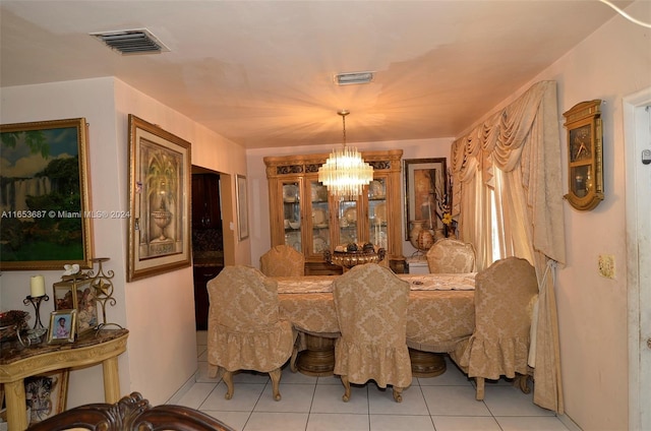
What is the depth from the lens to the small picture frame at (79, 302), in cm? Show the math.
Opposite edges: (80, 276), (79, 336)
Physical size across the line of sight ≈ 37.9 cm
Size in pixels = sqrt((80 - 79)^2 + (336 - 276)^2) = 60 px
Focal length ≈ 340 px
Distance = focal length * physical size / size in pixels = 340 * 37.9 / 60 = 214.8 cm
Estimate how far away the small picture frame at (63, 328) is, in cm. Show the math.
Opposite edges: (61, 310), (61, 342)
Physical size across the line of sight ≈ 19.2 cm
Size in pixels = 342 - 310 = 32 px
Distance = focal length * physical size / size in pixels = 340 * 19.2 / 32 = 204.0 cm
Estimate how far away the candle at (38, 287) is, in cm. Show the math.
Opposite edges: (37, 275), (37, 297)
Physical size across the line of sight ≈ 13.8 cm
Size in pixels = 297 - 275 = 22 px
Distance = focal length * physical size / size in pixels = 340 * 13.8 / 22 = 213.3 cm
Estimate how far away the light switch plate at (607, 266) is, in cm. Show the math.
Opposite edges: (606, 254), (606, 278)
Physical size across the line of sight ≈ 13.2 cm
Size in pixels = 278 - 254 = 24 px
Distance = focal length * physical size / size in pixels = 340 * 13.2 / 24 = 187.0 cm
